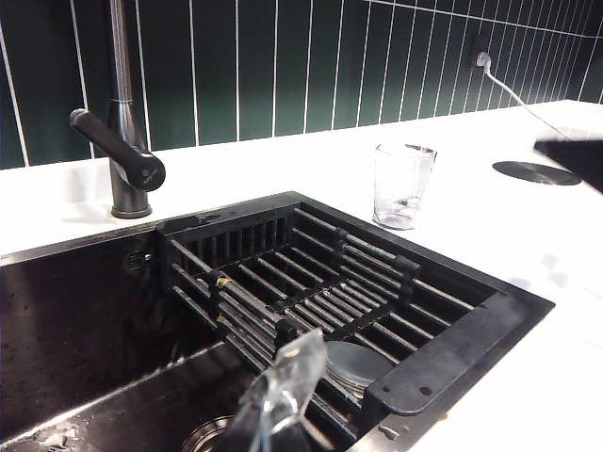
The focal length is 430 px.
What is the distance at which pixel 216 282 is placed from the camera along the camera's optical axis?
43.3 cm

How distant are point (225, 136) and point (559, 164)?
0.49 m

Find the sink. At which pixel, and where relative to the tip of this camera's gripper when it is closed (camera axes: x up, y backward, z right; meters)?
(85, 320), offset (-0.067, -0.388, -0.242)

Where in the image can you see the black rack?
(311,292)

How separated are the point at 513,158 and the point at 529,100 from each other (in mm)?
632

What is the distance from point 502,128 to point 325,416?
1197 mm

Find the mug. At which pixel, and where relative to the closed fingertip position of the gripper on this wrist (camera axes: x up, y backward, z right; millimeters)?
(403,185), offset (90, -447, 129)

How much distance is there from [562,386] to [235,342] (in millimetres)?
289

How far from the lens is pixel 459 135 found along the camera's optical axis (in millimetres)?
1151

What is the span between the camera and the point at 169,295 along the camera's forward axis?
0.54 meters

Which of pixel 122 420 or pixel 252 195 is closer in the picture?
pixel 122 420

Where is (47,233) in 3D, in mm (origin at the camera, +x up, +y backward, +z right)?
(-7, -486, -296)

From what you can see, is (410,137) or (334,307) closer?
(334,307)

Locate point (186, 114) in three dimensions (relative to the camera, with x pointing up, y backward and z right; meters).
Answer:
(0.169, -0.643, -0.185)

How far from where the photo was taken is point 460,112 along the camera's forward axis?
3.943 feet

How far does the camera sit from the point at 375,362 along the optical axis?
40.7cm

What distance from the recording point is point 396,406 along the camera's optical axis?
28.4 centimetres

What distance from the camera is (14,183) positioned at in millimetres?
509

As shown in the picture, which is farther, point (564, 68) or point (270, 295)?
point (564, 68)

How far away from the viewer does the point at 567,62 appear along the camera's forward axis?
1607 millimetres
